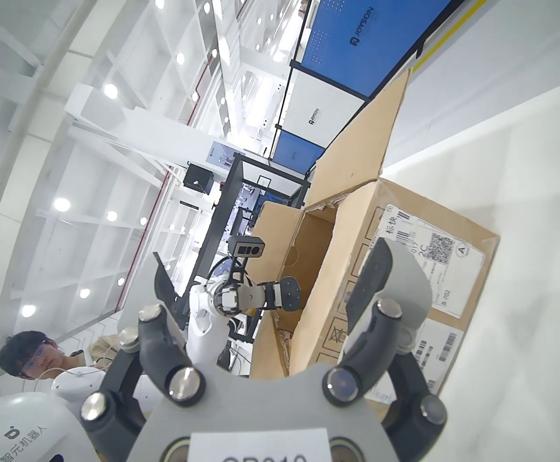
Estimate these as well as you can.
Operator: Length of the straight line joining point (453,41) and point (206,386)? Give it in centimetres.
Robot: Approx. 245.4 cm.
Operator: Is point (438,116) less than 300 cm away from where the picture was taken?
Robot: Yep.
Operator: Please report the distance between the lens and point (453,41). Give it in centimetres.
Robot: Approx. 141.3 cm.
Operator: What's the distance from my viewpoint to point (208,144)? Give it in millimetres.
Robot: Approx. 4099 mm.
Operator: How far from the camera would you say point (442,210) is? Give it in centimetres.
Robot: Approx. 20.5 cm.
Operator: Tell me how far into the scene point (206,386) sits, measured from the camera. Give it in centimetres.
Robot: Approx. 6.1 cm.
